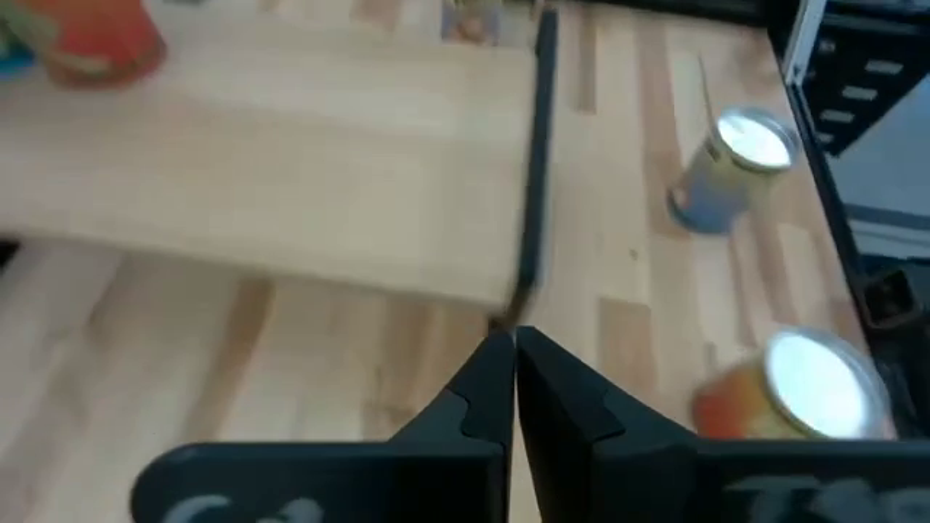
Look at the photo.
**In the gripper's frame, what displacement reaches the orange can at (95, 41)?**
21.8 cm to the left, 8.4 cm up, 18.7 cm forward

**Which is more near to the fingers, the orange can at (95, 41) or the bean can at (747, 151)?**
the orange can

